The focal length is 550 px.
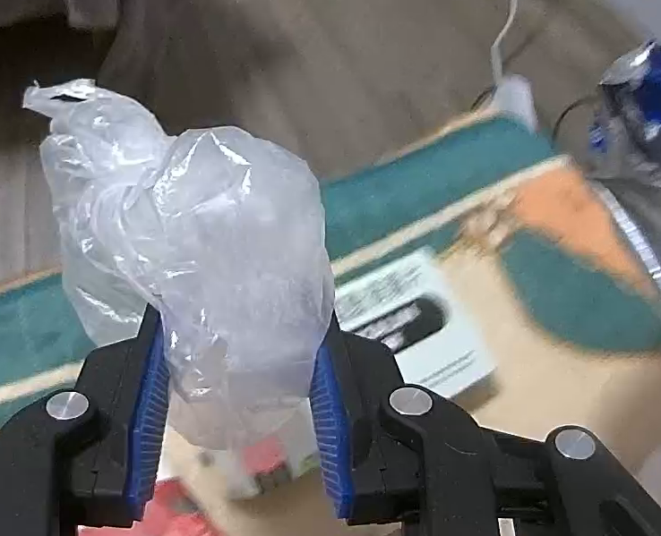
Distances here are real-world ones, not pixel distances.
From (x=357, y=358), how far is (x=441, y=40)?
2.678ft

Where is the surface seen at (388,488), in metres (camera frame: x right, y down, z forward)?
(0.009, 0.031, 0.073)

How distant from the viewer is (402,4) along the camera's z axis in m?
0.858

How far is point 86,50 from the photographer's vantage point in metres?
0.711

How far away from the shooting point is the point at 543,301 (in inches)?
11.11

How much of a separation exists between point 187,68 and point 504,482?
2.428 ft

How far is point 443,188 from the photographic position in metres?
0.307

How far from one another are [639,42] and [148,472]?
0.995 m

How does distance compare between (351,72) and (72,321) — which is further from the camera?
(351,72)

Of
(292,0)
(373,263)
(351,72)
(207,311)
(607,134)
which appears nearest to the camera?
(207,311)

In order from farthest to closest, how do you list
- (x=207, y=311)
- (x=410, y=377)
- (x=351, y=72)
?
(x=351, y=72) → (x=410, y=377) → (x=207, y=311)

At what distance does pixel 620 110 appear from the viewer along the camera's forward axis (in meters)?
0.136

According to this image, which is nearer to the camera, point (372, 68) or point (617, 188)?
point (617, 188)

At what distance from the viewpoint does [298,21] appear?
0.800m

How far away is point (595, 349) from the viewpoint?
0.882ft

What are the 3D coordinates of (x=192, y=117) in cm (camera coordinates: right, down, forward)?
(-17.2, -18.7, 65.6)

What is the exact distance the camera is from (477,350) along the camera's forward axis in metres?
0.250

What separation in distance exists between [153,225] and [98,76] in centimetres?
58.9

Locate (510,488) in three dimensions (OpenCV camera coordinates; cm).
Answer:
(2.7, 3.3, 7.5)

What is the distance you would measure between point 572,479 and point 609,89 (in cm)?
11.1

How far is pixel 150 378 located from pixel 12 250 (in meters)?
0.529

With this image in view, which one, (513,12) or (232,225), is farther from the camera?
(513,12)

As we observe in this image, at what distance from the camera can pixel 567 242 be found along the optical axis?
30.3 cm
